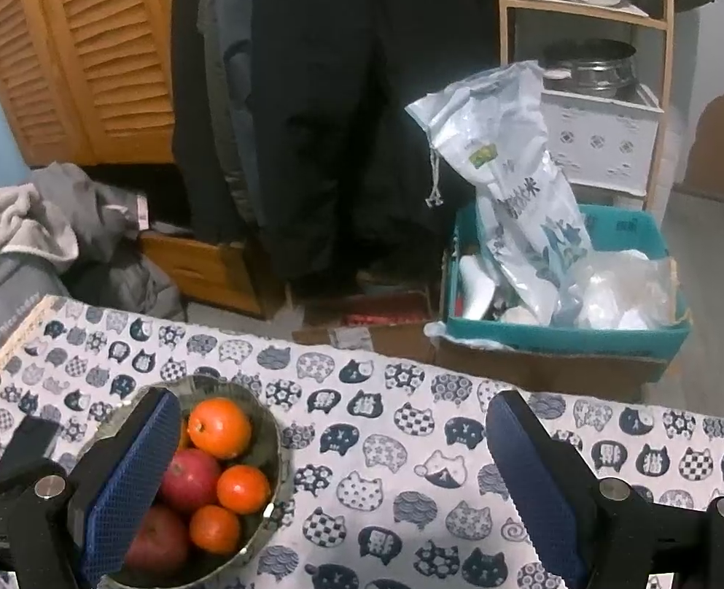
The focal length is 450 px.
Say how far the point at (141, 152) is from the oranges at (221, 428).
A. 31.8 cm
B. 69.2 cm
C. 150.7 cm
B
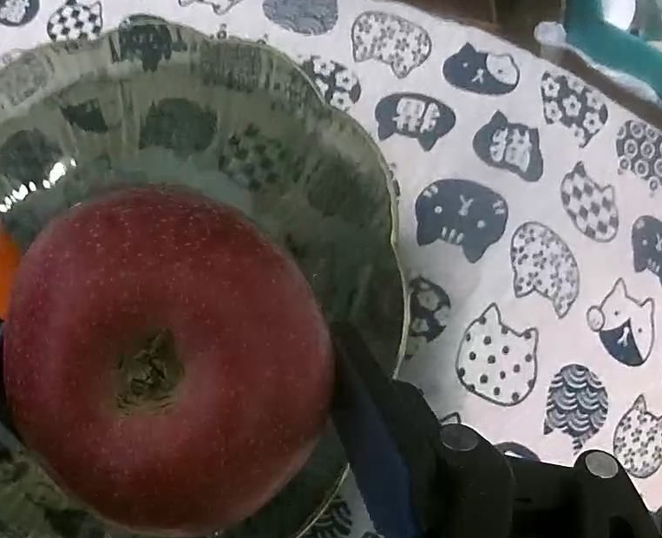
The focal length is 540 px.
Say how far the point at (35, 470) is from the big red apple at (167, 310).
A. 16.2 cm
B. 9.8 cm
A
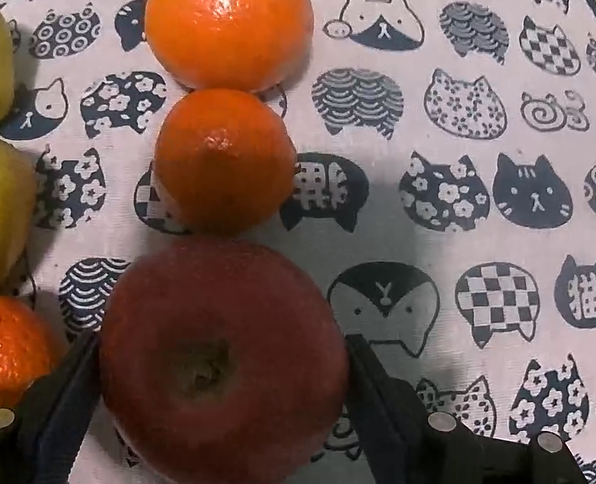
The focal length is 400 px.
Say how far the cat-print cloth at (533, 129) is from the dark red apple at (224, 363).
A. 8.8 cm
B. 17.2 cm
B
